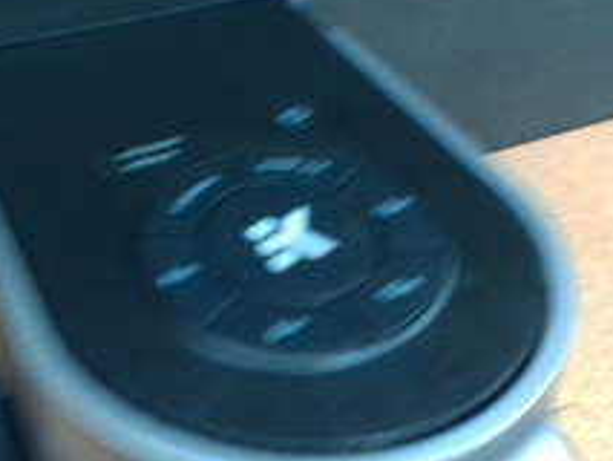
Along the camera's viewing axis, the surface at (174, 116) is 22 centimeters out.
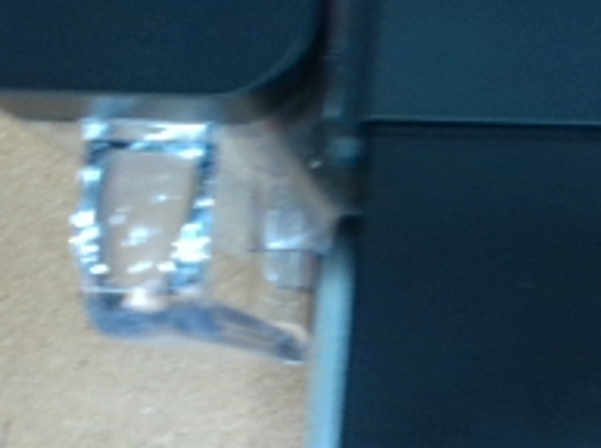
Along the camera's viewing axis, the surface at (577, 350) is 15 centimeters out.
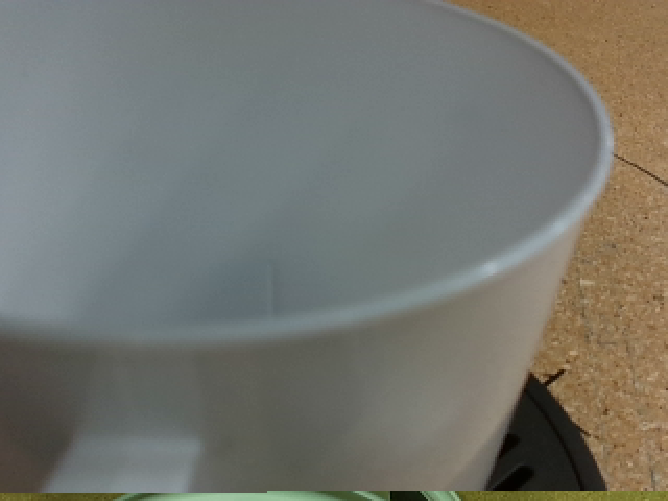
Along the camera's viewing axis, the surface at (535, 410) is 14 centimeters out.
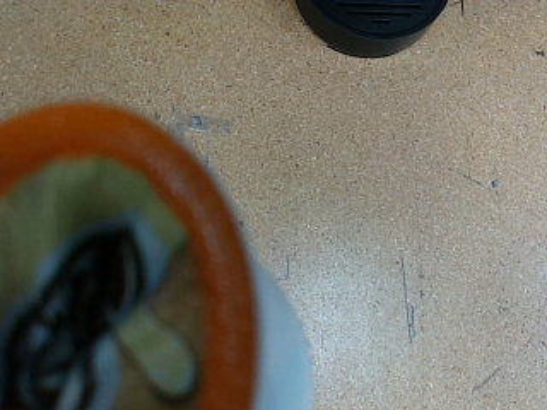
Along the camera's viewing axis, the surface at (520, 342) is 38 centimeters out.
